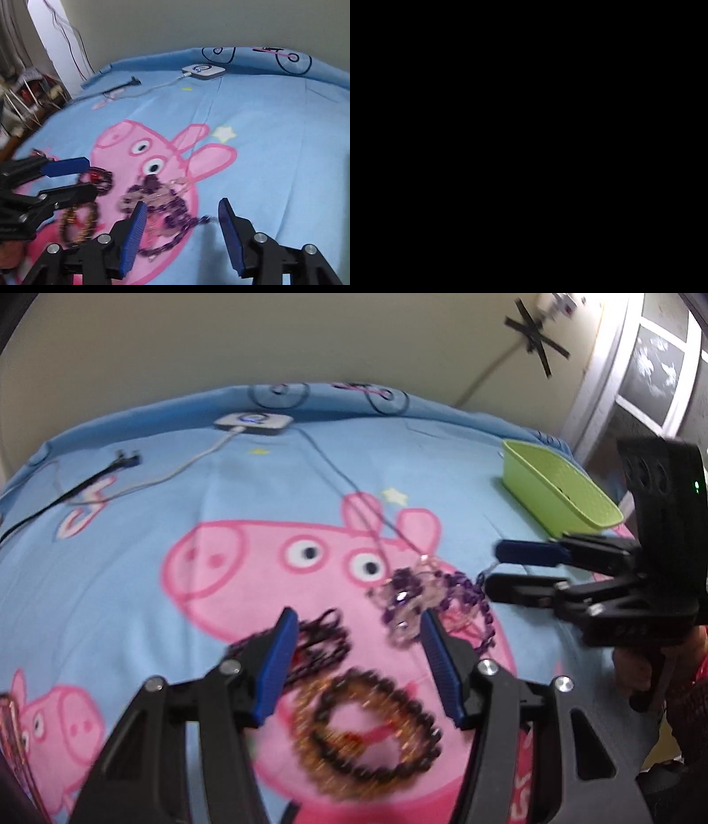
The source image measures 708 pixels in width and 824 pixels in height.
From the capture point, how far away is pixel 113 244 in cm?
7.0

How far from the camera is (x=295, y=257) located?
0.06 m

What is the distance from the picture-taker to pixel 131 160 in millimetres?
216

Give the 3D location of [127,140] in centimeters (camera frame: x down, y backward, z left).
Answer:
(-0.3, -25.2, 7.0)

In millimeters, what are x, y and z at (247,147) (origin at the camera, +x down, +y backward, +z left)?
(4, -177, -77)

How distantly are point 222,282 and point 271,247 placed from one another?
0.06m

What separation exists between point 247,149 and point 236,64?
22.5 centimetres

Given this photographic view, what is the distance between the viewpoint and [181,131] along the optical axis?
0.751 ft

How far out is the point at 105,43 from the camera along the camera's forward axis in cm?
53.9

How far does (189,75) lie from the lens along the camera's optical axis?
361 mm

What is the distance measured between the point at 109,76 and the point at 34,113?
409 mm

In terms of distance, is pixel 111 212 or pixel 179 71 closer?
pixel 111 212

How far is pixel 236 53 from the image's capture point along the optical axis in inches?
12.08

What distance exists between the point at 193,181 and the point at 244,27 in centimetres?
31.8

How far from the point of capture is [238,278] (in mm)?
90

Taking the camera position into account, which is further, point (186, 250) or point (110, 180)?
point (110, 180)

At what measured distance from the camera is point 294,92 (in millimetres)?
227

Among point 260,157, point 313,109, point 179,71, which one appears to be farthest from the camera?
point 179,71

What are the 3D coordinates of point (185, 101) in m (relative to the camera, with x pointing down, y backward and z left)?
(-0.069, -0.288, -0.017)

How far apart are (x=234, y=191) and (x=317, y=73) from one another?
0.26m

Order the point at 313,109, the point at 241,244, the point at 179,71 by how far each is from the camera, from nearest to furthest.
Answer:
1. the point at 241,244
2. the point at 313,109
3. the point at 179,71

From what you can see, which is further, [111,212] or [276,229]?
[111,212]

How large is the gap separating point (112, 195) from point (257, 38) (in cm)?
36.7
